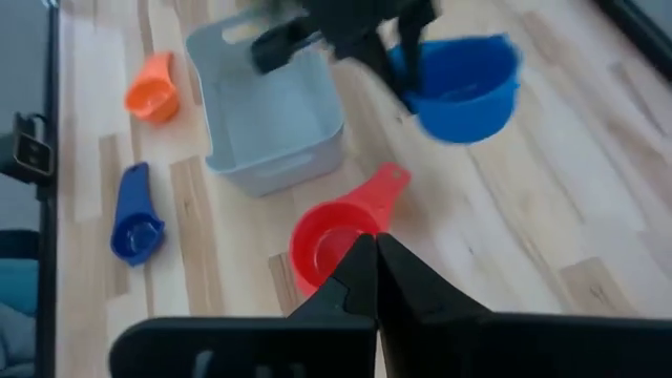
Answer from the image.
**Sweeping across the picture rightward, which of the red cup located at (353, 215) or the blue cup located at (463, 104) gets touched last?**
The blue cup.

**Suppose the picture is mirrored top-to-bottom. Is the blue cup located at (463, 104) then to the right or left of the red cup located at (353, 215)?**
Right.

